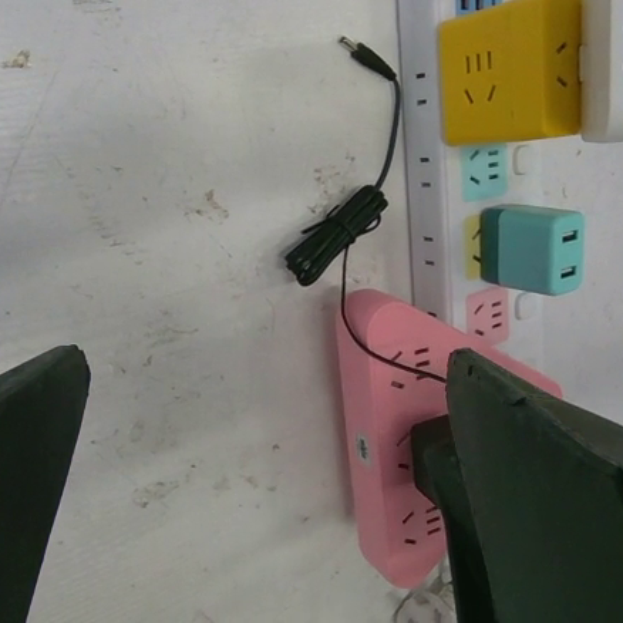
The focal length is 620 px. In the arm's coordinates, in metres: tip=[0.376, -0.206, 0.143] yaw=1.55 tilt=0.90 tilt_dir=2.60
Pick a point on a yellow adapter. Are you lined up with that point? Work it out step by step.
Yellow adapter: pixel (511, 68)
Going straight down, the gripper lands at: (109, 290)
Gap right in the picture ~ 0.153 m
Gap up in the picture ~ 0.095 m
Picture right, in the arm's axes = (cos(yaw), sin(yaw)) = (cos(1.55), sin(1.55)) = (0.021, 1.000)
Picture up, in the arm's axes = (-sin(yaw), cos(yaw)) = (-1.000, 0.021)
Move = gap right * picture right + gap up * picture up = 0.153 * (0.021, 1.000) + 0.095 * (-1.000, 0.021) = (-0.092, 0.155) m
Goal = tip + move = (0.376, -0.206) + (-0.092, 0.155) = (0.284, -0.051) m
Distance to move = sqrt((-0.092)**2 + 0.155**2) = 0.180 m
Lined up (within 0.02 m)? 0.180 >= 0.02, so no
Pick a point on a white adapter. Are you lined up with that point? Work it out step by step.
White adapter: pixel (622, 47)
Going straight down, the gripper lands at: (109, 290)
Gap right in the picture ~ 0.142 m
Gap up in the picture ~ 0.092 m
Picture right, in the arm's axes = (cos(yaw), sin(yaw)) = (cos(1.55), sin(1.55)) = (0.021, 1.000)
Picture up, in the arm's axes = (-sin(yaw), cos(yaw)) = (-1.000, 0.021)
Move = gap right * picture right + gap up * picture up = 0.142 * (0.021, 1.000) + 0.092 * (-1.000, 0.021) = (-0.089, 0.144) m
Goal = tip + move = (0.376, -0.206) + (-0.089, 0.144) = (0.287, -0.062) m
Distance to move = sqrt((-0.089)**2 + 0.144**2) = 0.169 m
Lined up (within 0.02 m)? 0.169 >= 0.02, so no
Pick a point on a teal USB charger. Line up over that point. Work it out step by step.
Teal USB charger: pixel (535, 249)
Going straight down, the gripper lands at: (109, 290)
Gap right in the picture ~ 0.189 m
Gap up in the picture ~ 0.016 m
Picture right, in the arm's axes = (cos(yaw), sin(yaw)) = (cos(1.55), sin(1.55)) = (0.021, 1.000)
Picture up, in the arm's axes = (-sin(yaw), cos(yaw)) = (-1.000, 0.021)
Move = gap right * picture right + gap up * picture up = 0.189 * (0.021, 1.000) + 0.016 * (-1.000, 0.021) = (-0.012, 0.189) m
Goal = tip + move = (0.376, -0.206) + (-0.012, 0.189) = (0.364, -0.017) m
Distance to move = sqrt((-0.012)**2 + 0.189**2) = 0.189 m
Lined up before moving (within 0.02 m)? 0.189 >= 0.02, so no
